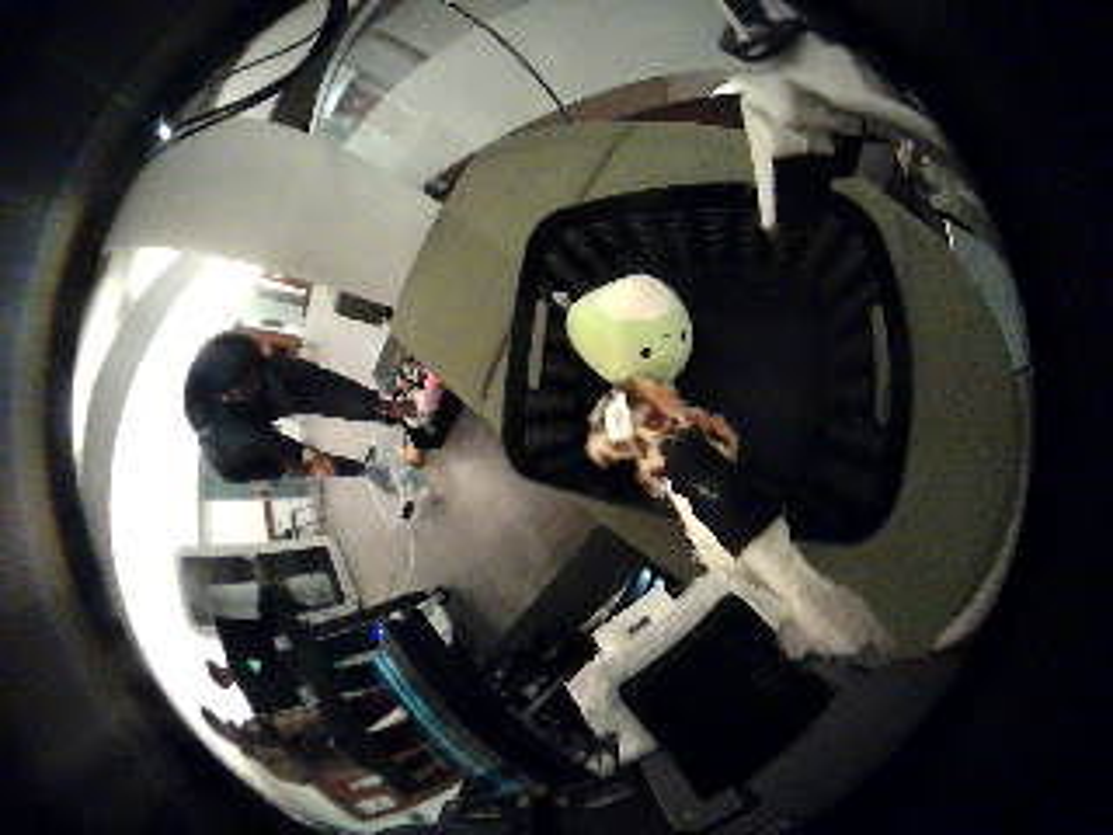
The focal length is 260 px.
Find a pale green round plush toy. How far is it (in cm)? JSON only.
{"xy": [627, 325], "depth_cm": 22.9}
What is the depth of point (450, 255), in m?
0.621
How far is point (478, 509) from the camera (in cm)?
111.8
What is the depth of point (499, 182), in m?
0.547
